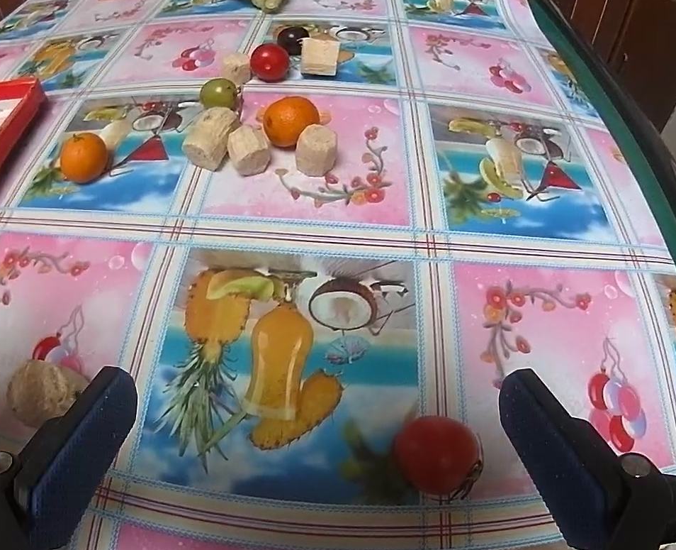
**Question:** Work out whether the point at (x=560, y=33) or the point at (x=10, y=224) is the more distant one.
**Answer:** point at (x=560, y=33)

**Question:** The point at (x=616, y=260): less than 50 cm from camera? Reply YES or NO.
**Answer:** YES

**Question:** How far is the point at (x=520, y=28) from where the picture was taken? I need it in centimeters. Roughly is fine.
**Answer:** 42

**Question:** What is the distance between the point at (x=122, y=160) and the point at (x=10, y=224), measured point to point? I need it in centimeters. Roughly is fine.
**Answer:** 9

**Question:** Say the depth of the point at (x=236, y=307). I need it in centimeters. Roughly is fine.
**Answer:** 21

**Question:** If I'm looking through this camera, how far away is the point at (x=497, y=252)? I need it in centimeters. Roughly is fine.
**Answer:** 24

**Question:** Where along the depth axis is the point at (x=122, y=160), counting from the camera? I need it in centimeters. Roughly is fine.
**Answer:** 27

